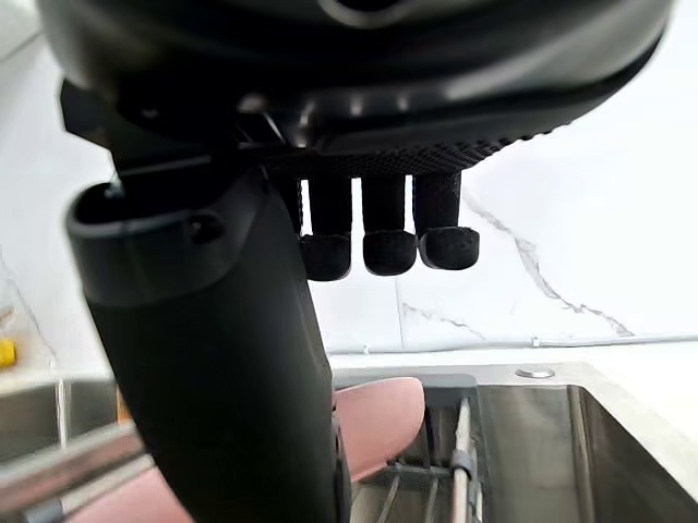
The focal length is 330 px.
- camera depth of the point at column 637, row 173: 14.3 inches.
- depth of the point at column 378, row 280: 17.9 inches.
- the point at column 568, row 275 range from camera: 14.9 inches.
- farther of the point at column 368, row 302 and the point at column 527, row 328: The point at column 368, row 302.
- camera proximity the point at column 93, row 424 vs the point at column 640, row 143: The point at column 640, row 143.
